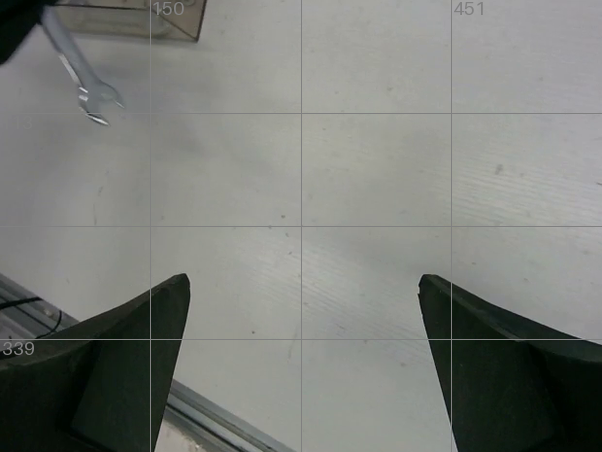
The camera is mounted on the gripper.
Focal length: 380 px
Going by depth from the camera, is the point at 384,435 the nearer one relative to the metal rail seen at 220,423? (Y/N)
Y

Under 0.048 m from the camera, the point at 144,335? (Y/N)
N

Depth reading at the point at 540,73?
0.253 m

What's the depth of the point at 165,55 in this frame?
0.385 m

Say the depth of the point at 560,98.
0.248 m

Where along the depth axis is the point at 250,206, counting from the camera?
0.341 m

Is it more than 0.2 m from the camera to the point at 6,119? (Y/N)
Y

